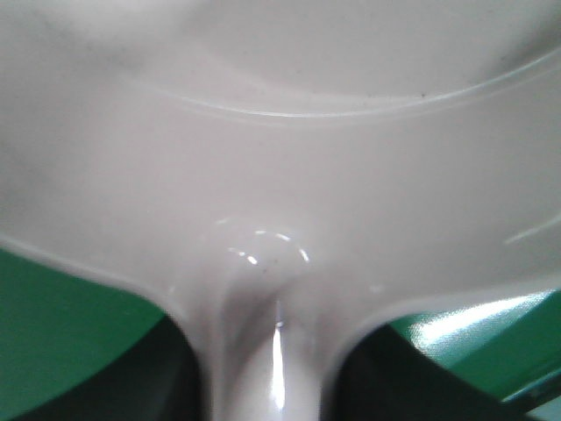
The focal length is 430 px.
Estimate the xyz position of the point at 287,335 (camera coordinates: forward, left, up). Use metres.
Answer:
(0.091, -0.004, -0.031)

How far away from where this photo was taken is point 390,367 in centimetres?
7.4

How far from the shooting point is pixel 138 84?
11.4 cm

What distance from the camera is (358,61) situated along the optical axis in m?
0.11

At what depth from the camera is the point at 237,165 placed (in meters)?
0.12

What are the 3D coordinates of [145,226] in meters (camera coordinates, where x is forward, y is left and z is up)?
(0.109, 0.031, -0.009)

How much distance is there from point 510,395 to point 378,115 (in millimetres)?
151

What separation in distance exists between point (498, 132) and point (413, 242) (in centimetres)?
3.7

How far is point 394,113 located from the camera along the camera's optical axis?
11.7 cm

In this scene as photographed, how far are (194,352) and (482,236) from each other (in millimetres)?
73

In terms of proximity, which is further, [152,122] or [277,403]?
[152,122]

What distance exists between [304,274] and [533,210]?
57 mm

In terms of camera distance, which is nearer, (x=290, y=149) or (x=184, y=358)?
(x=184, y=358)

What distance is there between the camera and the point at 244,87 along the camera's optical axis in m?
0.12

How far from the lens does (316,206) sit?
11.2cm

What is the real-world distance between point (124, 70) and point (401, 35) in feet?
0.23

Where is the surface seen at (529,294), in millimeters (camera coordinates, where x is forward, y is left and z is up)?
(157, -95, -37)

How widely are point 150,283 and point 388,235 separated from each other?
65 mm

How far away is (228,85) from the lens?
0.12 m

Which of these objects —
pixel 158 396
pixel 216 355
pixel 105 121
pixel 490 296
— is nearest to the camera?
pixel 158 396

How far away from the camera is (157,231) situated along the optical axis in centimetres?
10.9

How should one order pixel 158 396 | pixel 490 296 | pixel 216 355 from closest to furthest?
pixel 158 396
pixel 216 355
pixel 490 296
